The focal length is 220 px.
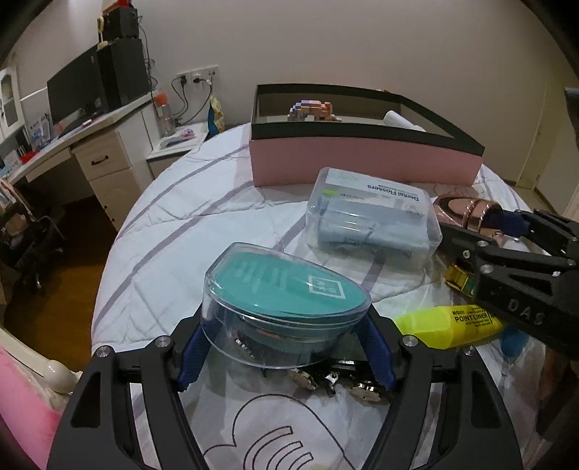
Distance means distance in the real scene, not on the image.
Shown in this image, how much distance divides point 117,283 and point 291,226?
5.22 inches

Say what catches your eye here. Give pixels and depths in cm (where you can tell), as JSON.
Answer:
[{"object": "clear half-round case", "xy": [285, 299]}, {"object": "quilted bed", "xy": [173, 203], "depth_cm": 17.8}, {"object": "yellow Point Liner highlighter", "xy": [448, 325], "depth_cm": 8.7}]

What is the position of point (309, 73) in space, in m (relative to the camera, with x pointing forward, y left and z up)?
(1.011, -0.148, 0.932)

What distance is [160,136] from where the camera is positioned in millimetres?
1010

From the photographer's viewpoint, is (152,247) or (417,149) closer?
(152,247)

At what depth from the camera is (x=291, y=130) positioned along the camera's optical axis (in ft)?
0.535

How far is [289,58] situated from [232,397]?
1.360 m

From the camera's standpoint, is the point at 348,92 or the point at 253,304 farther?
the point at 348,92

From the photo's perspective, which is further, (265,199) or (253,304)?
(265,199)

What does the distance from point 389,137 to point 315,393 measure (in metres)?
0.200

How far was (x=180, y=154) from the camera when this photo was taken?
0.906 meters

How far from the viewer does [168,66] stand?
0.848 meters

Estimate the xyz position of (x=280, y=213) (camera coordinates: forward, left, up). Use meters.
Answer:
(0.168, 0.002, 0.018)

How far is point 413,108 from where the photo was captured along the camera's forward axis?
30.0 cm

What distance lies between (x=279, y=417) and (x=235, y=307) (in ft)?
0.193

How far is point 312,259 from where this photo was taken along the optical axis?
13.8cm

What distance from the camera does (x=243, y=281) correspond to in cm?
8.3

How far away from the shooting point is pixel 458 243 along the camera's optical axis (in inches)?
4.23
